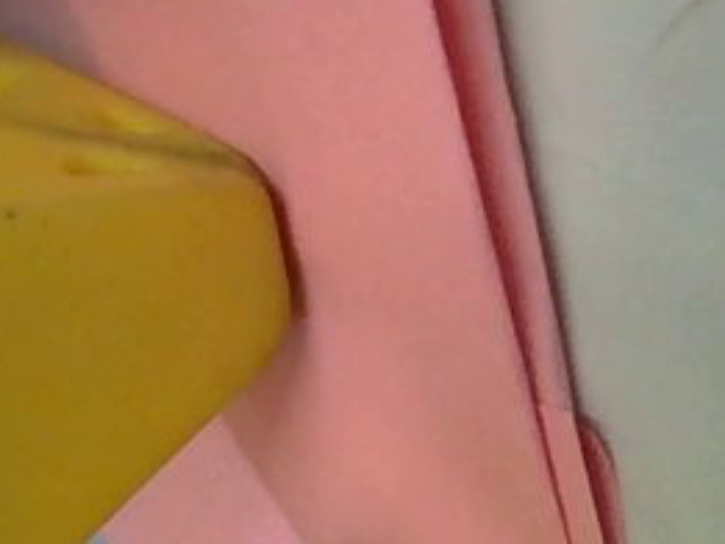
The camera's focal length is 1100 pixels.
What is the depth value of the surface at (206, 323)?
82 millimeters
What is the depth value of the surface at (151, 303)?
78 millimeters
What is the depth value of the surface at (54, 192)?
73 millimeters
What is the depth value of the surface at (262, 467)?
104 millimeters
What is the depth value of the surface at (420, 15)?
70 millimeters
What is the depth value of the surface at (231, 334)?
85 millimeters
